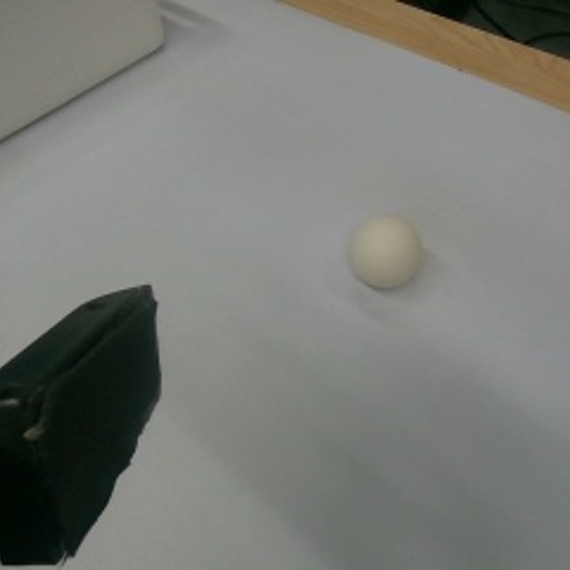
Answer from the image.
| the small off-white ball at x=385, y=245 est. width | 0.037 m. |
